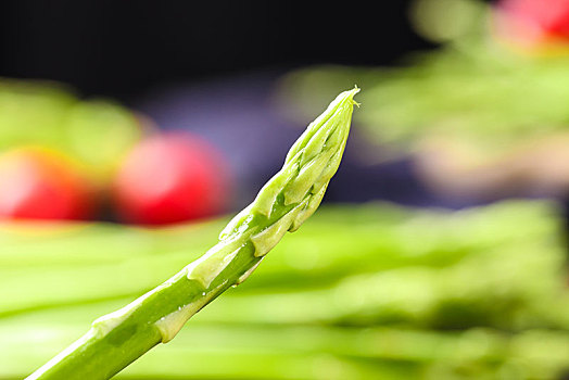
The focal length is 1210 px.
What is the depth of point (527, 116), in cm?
34.1
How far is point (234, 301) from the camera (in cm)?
27.2
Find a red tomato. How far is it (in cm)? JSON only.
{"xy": [171, 180], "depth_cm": 38.9}
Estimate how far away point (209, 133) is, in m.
0.458
